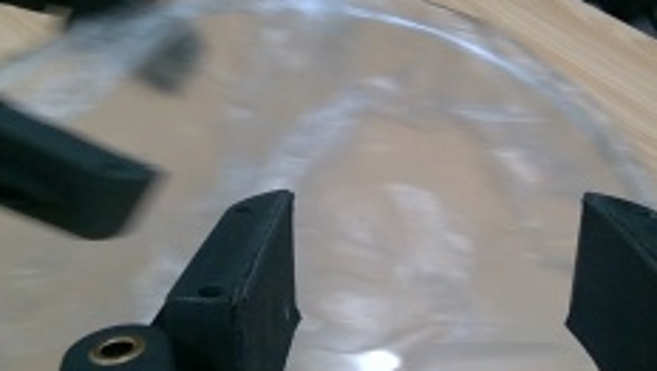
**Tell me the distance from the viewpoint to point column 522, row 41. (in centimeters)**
Depth: 43.1 cm.

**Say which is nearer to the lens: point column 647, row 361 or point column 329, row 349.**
The closer one is point column 647, row 361.

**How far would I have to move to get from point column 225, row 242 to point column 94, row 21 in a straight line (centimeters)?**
Roughly 12.7 cm in a straight line.

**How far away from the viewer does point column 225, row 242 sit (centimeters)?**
8.5 cm, roughly.

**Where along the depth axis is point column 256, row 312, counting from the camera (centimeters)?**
It's about 7.6 cm away.

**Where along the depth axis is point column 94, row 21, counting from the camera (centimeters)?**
Somewhere near 18.7 cm.

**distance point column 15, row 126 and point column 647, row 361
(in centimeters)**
Just about 12.3 cm.

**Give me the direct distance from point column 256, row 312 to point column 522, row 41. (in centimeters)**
I'd say 40.2 cm.

